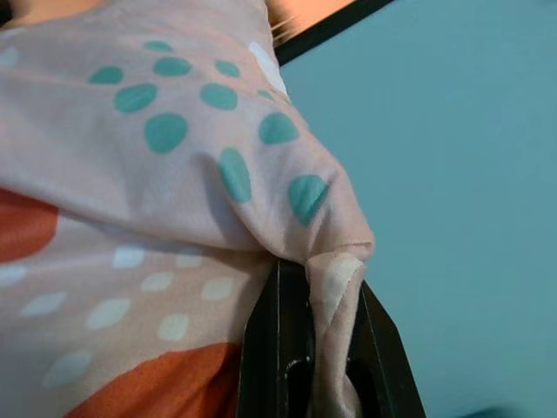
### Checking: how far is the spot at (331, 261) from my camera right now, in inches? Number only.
2.8

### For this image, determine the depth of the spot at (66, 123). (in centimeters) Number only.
9.9

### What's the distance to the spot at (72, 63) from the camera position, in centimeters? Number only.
11.5

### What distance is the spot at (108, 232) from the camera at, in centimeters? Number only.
9.8

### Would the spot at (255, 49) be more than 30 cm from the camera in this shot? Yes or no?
No

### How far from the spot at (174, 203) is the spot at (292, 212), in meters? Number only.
0.032

